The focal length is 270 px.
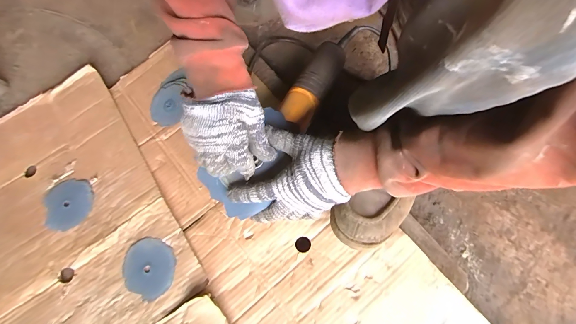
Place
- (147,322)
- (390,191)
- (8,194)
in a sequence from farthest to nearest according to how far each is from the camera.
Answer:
(8,194) > (147,322) > (390,191)

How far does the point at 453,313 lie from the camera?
0.386m

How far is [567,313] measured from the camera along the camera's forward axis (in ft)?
1.317

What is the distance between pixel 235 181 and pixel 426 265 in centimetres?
31.4

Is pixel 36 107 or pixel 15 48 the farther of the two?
pixel 15 48

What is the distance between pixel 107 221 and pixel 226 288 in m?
0.233

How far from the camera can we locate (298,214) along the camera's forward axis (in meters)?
0.387

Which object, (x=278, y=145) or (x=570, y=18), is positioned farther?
(x=278, y=145)

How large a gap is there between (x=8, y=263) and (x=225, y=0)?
535 millimetres

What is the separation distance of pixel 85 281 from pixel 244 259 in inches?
10.04

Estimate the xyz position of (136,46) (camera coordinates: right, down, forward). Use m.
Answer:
(-0.317, -0.242, 0.567)

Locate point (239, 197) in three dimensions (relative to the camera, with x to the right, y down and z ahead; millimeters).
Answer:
(-65, 48, 363)

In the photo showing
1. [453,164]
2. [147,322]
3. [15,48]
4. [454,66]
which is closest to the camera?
[454,66]

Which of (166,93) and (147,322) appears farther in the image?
(166,93)

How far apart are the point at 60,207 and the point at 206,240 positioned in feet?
0.851

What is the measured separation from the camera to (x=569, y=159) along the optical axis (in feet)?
0.702

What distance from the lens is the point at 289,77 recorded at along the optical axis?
572mm

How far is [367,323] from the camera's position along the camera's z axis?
39.1 cm

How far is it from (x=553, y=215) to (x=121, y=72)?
0.825m

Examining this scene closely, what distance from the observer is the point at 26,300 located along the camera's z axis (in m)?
0.428

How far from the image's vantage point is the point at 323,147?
33.8cm

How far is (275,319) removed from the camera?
40.4 centimetres

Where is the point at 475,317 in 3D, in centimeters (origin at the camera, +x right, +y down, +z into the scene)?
(26.6, 22.1, 38.4)
